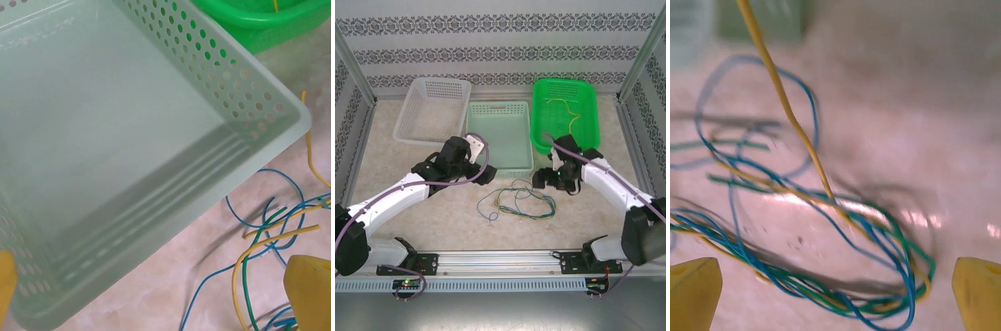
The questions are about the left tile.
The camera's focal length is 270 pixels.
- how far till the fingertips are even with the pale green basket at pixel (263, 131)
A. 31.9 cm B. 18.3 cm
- B. 18.3 cm
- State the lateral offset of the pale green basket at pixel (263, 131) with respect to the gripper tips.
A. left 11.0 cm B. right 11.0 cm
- B. right 11.0 cm
